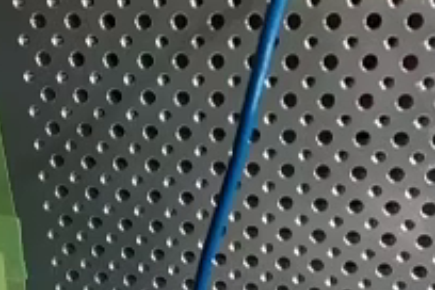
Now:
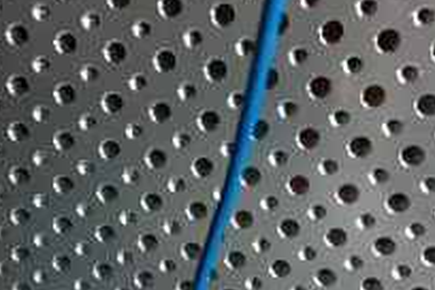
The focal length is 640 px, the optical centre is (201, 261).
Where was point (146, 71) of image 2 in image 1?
[207, 175]
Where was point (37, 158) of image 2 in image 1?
[139, 240]
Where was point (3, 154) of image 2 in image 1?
[115, 240]
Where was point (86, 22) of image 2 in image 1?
[165, 150]
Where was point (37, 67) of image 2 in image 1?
[134, 181]
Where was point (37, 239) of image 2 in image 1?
out of view
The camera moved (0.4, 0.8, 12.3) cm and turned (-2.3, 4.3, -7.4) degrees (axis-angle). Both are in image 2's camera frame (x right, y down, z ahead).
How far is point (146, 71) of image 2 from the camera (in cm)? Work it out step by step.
In image 1: (207, 175)
Lens distortion: small
With the camera's turn undone = (207, 175) rotated by (2.3, -4.3, 7.4) degrees = (172, 147)
Shift in y = 147 − 71 = 76 px
Pixels from centre = 147 − 261 = -114 px
Depth = (focal length × move down − pixels from centre × move ahead) / shift = (640 × 0.8 − (-114) × 12.3) / 76 = (512 − (-1402.2)) / 76 = 1914.2 / 76 = 25.2 cm
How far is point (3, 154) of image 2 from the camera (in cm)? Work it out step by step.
In image 1: (115, 240)
Lens distortion: small
With the camera's turn undone = (115, 240) rotated by (2.3, -4.3, 7.4) degrees = (71, 200)
Shift in x = 71 − 3 = 68 px
Pixels from centre = 71 − 201 = -130 px
Depth = (focal length × move right − pixels from centre × move ahead) / shift = (640 × 0.4 − (-130) × 12.3) / 68 = (256 − (-1599)) / 68 = 1855 / 68 = 27.3 cm
